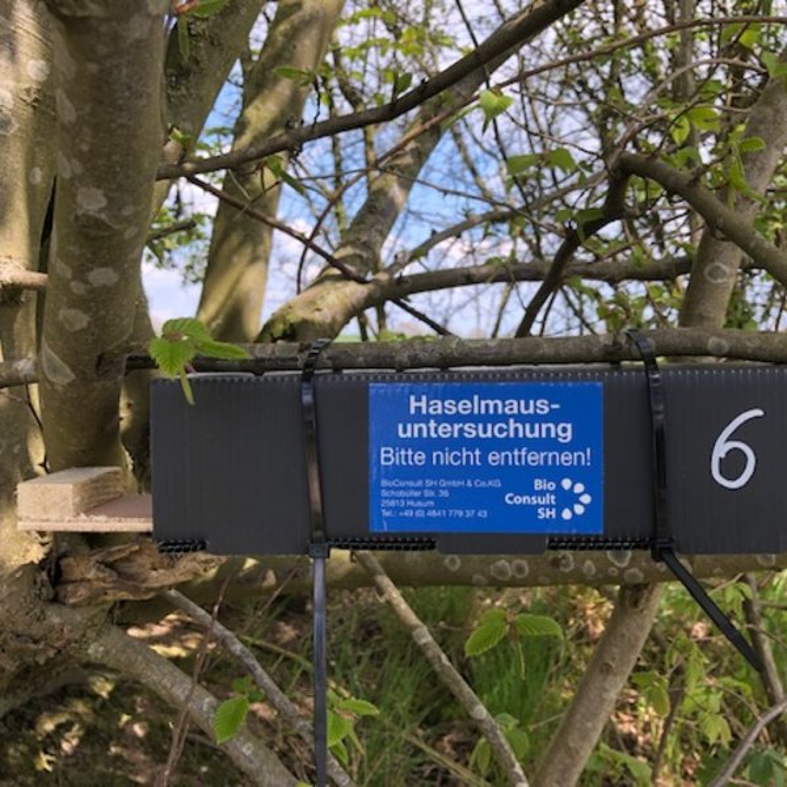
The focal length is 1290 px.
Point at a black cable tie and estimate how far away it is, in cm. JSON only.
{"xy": [663, 512], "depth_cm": 41.8}
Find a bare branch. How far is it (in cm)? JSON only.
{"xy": [197, 705], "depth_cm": 55.7}
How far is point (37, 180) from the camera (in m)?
0.548
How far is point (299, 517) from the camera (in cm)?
43.0
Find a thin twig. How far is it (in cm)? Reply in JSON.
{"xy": [278, 227], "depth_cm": 62.6}
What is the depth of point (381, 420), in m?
0.423
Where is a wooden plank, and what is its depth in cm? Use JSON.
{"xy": [83, 503], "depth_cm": 46.6}
